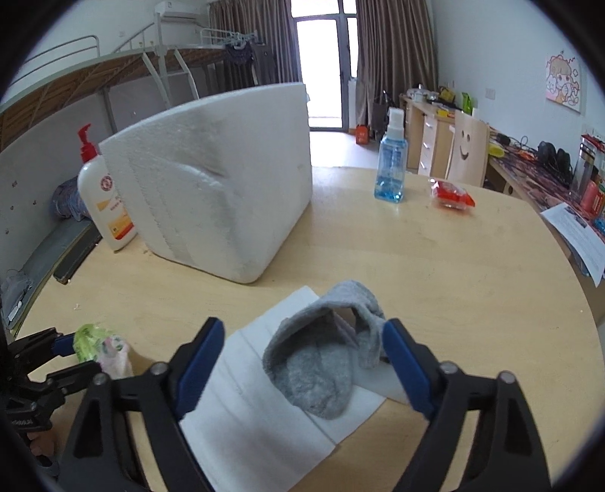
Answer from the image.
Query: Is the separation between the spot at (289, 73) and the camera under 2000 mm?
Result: nope
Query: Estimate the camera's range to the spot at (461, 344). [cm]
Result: 14.7 cm
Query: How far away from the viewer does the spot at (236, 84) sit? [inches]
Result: 111.4 in
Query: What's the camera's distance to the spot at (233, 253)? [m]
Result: 0.182 m
